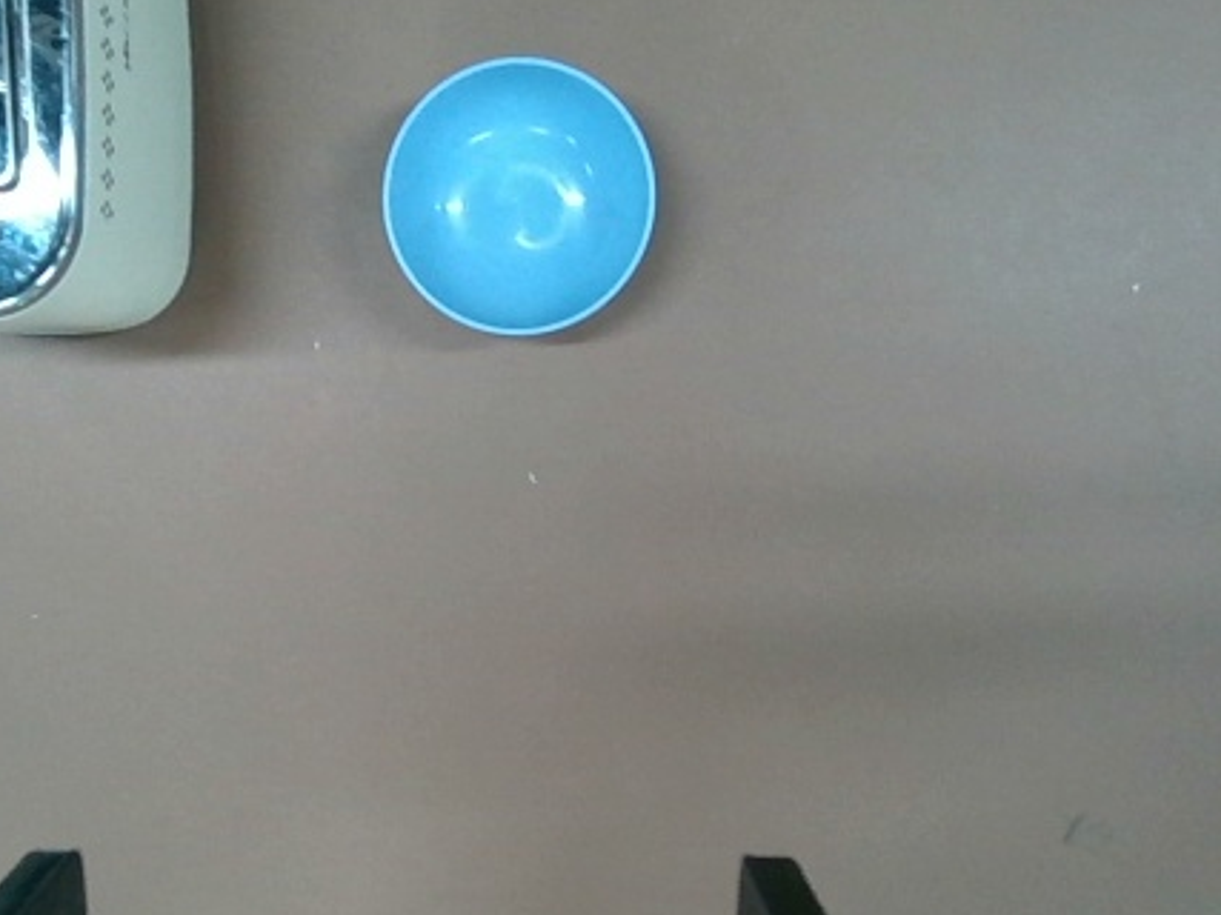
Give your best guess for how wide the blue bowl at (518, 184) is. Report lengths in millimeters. 136 millimeters
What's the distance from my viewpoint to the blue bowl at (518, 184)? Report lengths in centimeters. 58.1 centimeters
